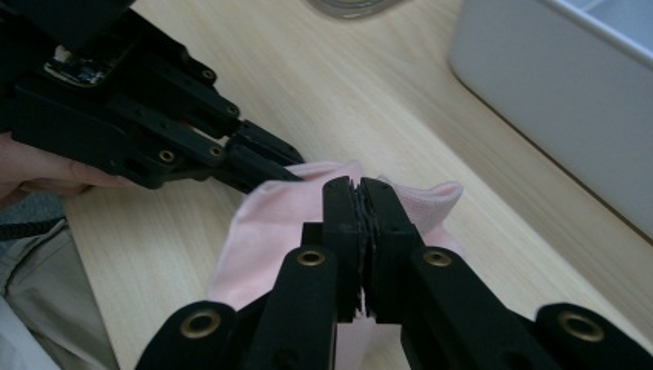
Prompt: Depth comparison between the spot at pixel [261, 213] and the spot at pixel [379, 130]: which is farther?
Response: the spot at pixel [379, 130]

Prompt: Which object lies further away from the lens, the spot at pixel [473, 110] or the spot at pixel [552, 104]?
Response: the spot at pixel [473, 110]

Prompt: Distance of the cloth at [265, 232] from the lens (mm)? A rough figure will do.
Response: ~163 millimeters

